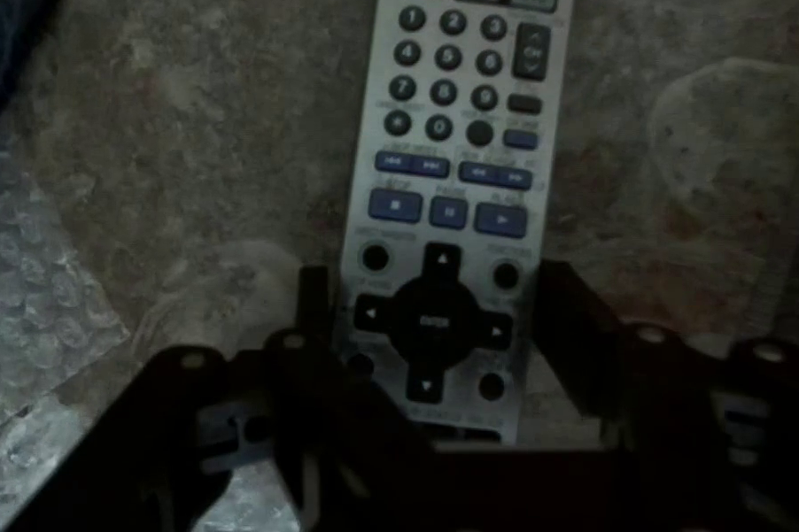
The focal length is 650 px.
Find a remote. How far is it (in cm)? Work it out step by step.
Position in the image: (461, 146)
Edges: (357, 146), (552, 171)
Span in pixels = sqrt((552 - 357)**2 + (171 - 146)**2) = 197 px
True span ~ 4.9 cm
Depth = focal length * true span / span in pixels = 650 * 4.9 / 197 = 16.2 cm
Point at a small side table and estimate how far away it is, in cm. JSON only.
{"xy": [207, 64], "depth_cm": 19.0}
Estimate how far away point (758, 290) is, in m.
0.179
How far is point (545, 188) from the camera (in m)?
0.161
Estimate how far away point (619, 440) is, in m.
0.102
